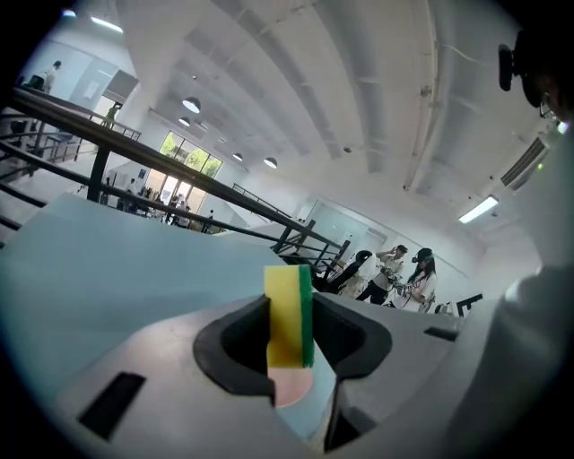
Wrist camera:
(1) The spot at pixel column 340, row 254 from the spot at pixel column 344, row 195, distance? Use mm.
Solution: It comes to 1909 millimeters.
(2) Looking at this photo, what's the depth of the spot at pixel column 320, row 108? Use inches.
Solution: Looks like 108.3 inches.
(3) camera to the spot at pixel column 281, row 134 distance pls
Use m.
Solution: 4.513 meters.
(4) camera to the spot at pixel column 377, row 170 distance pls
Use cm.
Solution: Maybe 371.0 centimeters.
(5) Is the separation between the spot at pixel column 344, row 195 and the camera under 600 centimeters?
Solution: yes
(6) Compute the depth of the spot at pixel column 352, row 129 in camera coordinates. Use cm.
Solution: It's 285.0 centimeters away.
